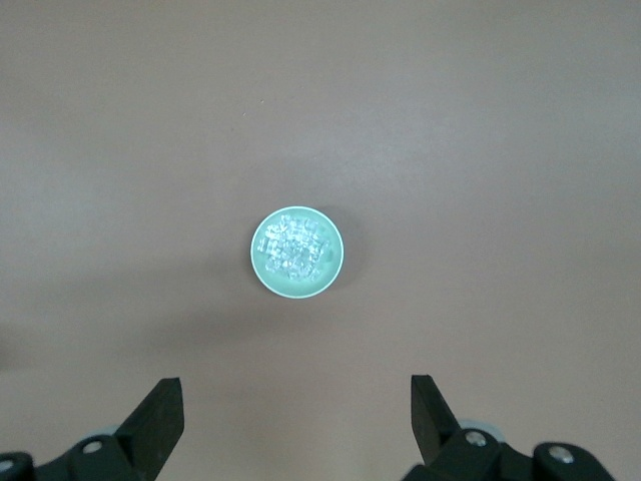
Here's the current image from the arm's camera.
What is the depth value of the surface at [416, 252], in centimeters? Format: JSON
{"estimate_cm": 62.1}

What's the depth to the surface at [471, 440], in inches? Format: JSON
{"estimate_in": 4.0}

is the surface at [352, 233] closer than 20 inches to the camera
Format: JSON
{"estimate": false}

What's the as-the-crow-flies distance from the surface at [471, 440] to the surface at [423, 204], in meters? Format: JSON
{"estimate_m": 0.536}

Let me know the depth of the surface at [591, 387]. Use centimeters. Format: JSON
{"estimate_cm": 65.7}

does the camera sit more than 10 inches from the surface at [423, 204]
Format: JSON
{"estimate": true}

